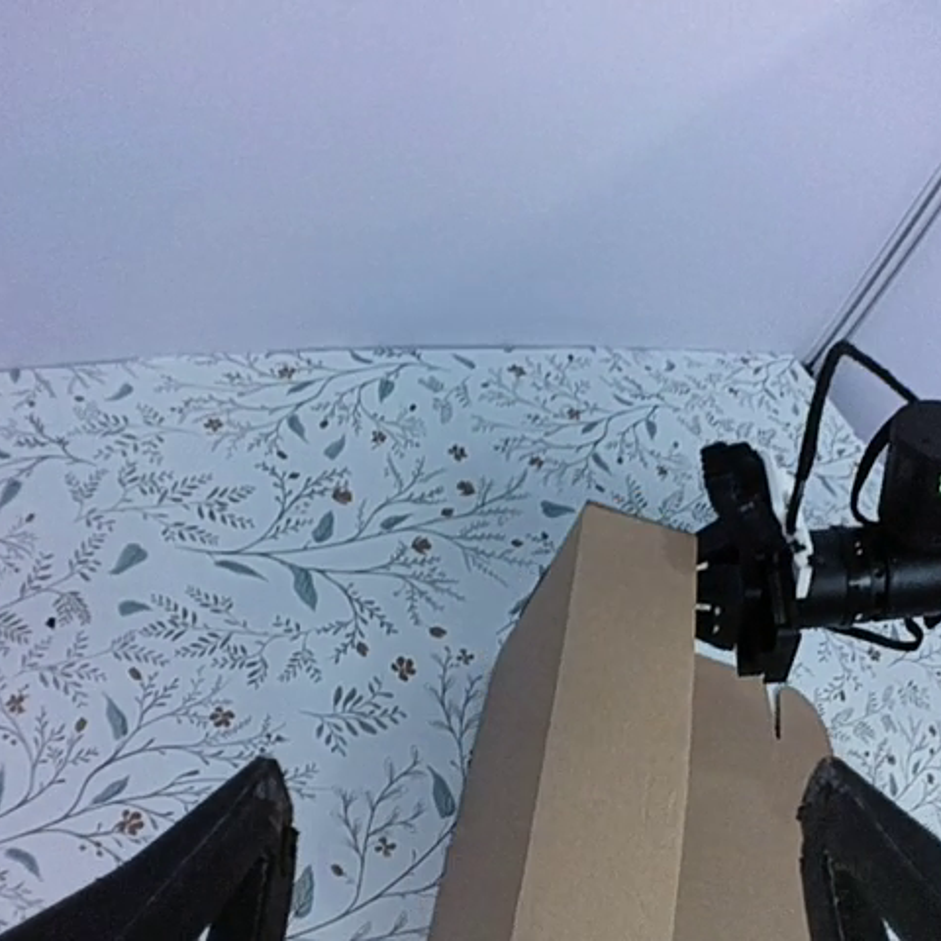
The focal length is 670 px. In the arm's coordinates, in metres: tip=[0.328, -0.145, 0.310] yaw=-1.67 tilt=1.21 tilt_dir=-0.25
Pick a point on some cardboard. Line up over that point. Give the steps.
Cardboard: pixel (636, 789)
Spot straight below the gripper: (339, 907)
Error right in the image: about 0.084 m
Error up in the image: about 0.040 m
Image right, in the arm's axes = (cos(yaw), sin(yaw)) = (cos(-1.67), sin(-1.67)) = (-0.099, -0.995)
Image up, in the arm's axes = (-sin(yaw), cos(yaw)) = (0.995, -0.099)
Move = error right * image right + error up * image up = 0.084 * (-0.099, -0.995) + 0.040 * (0.995, -0.099) = (0.031, -0.088) m
Goal = tip + move = (0.328, -0.145) + (0.031, -0.088) = (0.359, -0.233) m
Length of the move = sqrt(0.031^2 + (-0.088)^2) = 0.093 m
Already lined up (within 0.02 m)? 0.093 >= 0.02, so no
